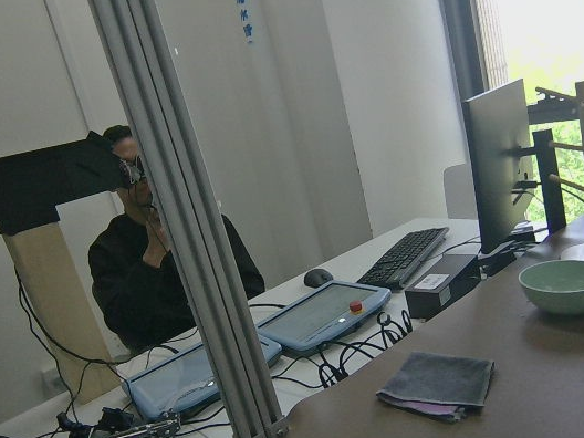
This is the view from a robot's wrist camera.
**what depth is the spot at [156, 93] at
[centimeters]**
About 51.4 centimetres.

**For this image, determine the depth of the spot at [181, 128]. [centimeters]**
About 52.7 centimetres.

**Depth to the spot at [143, 375], please. [centimeters]**
About 93.1 centimetres.

**As seen in the photo, which lies farther from the camera: the spot at [201, 388] or the spot at [329, 390]?**
The spot at [201, 388].

**How far from the camera would you say the spot at [445, 327] is (centimeters)?**
About 67.5 centimetres.

**What's the spatial distance between the spot at [376, 405] and the spot at [156, 93] (centimeters)?**
About 40.6 centimetres.

**Estimate the distance from the camera to the spot at [376, 405]. [centimeters]**
About 56.6 centimetres.

**Estimate the true distance between the spot at [181, 128] and the spot at [201, 388]. [centimeters]**
About 49.3 centimetres.

